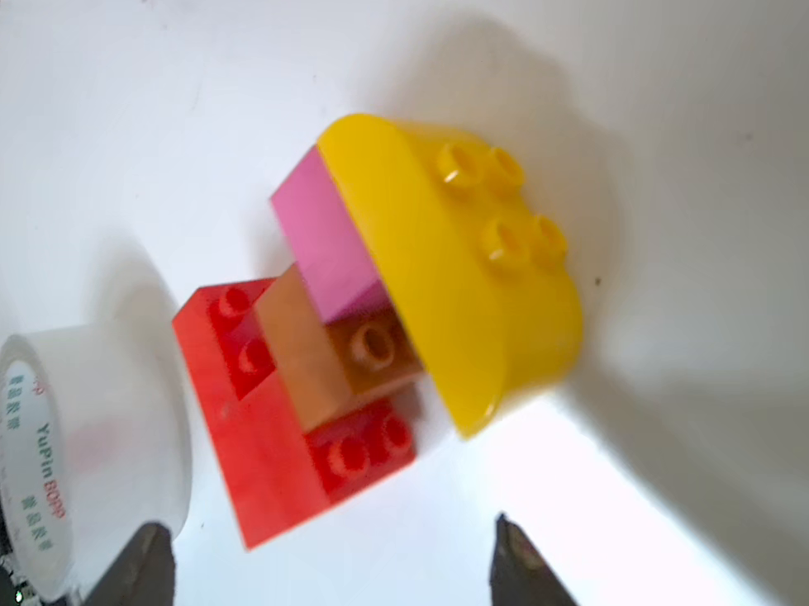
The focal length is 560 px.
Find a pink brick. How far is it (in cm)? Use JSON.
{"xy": [327, 241], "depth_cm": 10.9}
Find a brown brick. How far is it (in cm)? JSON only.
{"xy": [331, 361], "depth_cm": 11.2}
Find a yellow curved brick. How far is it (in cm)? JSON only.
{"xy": [459, 274], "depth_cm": 9.1}
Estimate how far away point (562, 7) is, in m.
0.10
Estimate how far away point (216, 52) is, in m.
0.18
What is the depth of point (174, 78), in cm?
19.3
